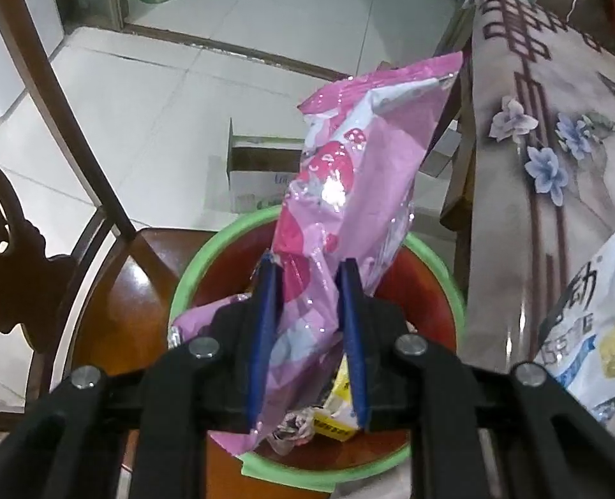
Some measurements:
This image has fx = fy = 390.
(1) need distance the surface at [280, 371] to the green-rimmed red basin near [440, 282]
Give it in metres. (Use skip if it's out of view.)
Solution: 0.25
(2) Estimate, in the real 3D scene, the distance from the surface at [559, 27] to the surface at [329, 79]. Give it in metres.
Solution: 0.96
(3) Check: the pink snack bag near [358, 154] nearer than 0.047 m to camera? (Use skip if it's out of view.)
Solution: No.
